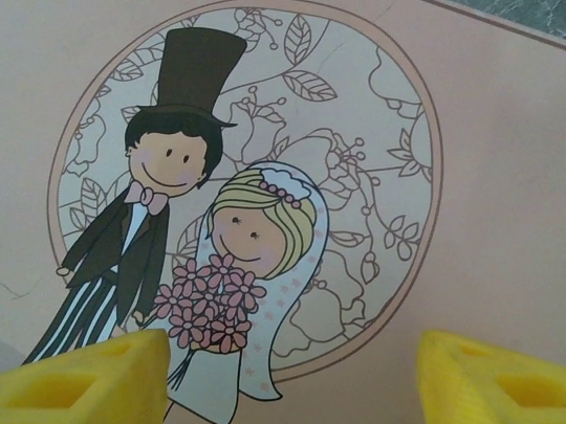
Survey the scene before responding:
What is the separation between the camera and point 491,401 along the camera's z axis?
0.063 metres

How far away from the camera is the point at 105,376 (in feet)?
0.232

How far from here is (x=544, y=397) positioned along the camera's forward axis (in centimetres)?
7.0

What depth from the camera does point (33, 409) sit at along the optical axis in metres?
0.062

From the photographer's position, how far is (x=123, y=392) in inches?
2.82

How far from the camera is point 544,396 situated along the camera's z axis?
70mm

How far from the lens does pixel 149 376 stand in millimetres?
83

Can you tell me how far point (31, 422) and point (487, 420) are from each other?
2.63 inches

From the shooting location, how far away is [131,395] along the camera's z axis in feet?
0.247

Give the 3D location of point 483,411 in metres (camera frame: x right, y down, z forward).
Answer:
(0.031, 0.031, 0.063)

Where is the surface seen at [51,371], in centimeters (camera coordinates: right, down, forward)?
(-4.1, 2.8, 7.4)

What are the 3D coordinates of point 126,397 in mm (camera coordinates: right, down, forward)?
(-27, 32, 73)

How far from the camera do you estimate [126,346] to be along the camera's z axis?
8.3 centimetres
